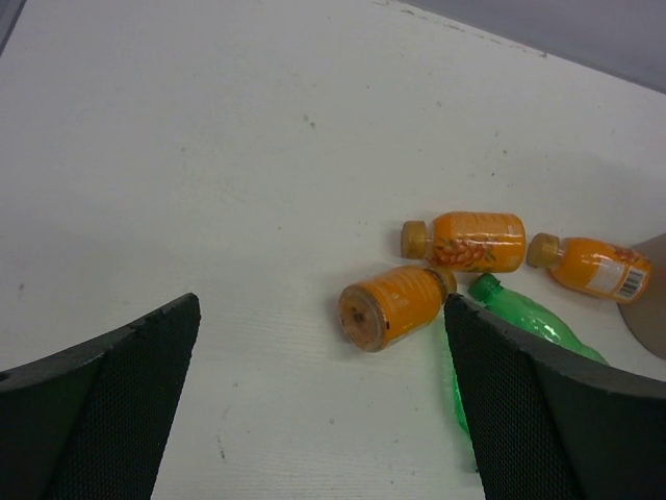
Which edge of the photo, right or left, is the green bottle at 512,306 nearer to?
right
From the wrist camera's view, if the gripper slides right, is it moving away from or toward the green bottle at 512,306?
toward
